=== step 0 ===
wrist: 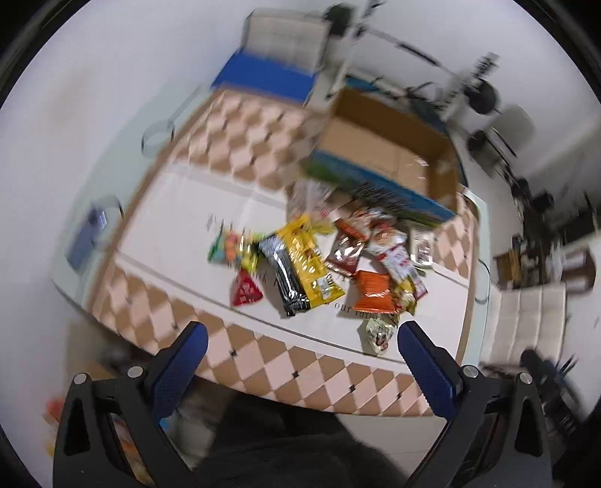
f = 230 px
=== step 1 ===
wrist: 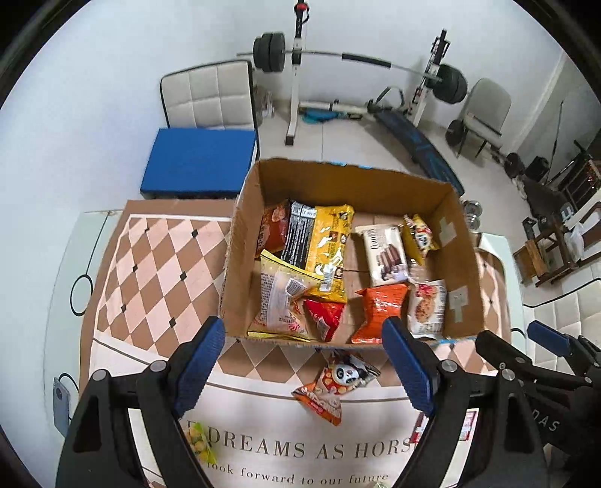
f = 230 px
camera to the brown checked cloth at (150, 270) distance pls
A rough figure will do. 334 mm
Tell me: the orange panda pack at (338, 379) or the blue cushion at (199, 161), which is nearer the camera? the orange panda pack
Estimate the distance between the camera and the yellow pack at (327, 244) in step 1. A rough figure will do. 316 mm
